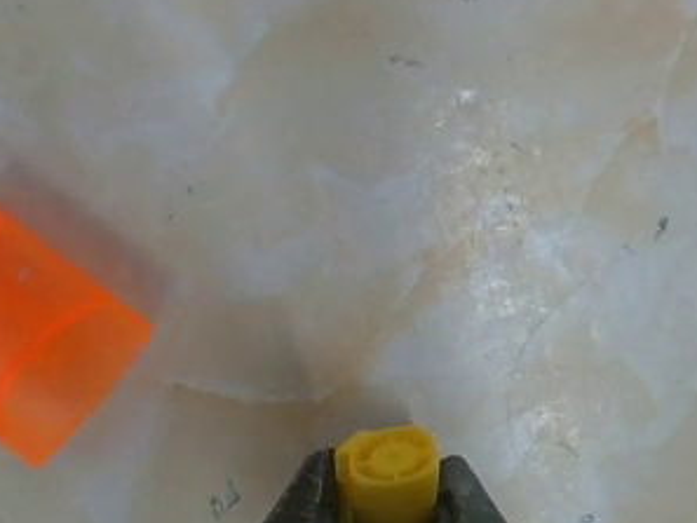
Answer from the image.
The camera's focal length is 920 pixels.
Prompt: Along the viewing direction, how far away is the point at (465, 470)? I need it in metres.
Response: Approximately 0.133 metres.

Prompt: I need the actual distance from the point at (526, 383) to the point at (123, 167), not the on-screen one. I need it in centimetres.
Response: Approximately 7.4 centimetres.

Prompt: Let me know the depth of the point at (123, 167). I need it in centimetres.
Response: Approximately 13.8 centimetres.

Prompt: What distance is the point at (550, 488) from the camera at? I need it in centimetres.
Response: Approximately 16.0 centimetres.

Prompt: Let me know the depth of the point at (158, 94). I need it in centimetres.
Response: Approximately 13.7 centimetres.

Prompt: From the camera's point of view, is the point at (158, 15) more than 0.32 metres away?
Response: No.

